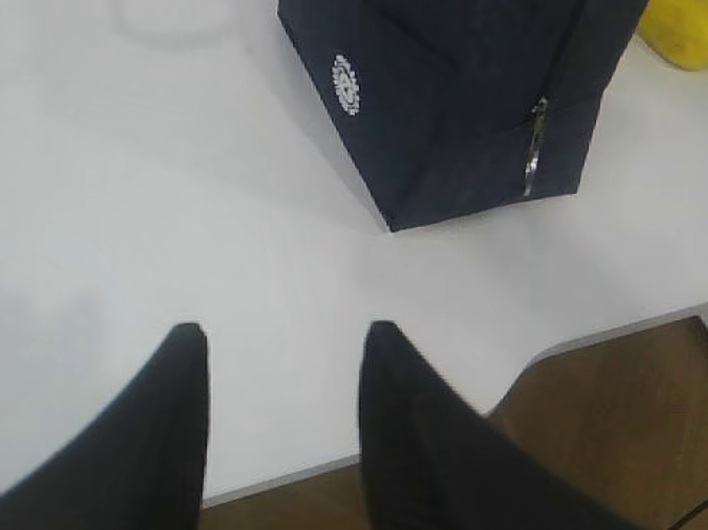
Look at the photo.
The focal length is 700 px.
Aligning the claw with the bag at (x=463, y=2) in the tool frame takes 76 millimetres to the right and 39 millimetres up.
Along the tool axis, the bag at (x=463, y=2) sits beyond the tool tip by 200 millimetres.
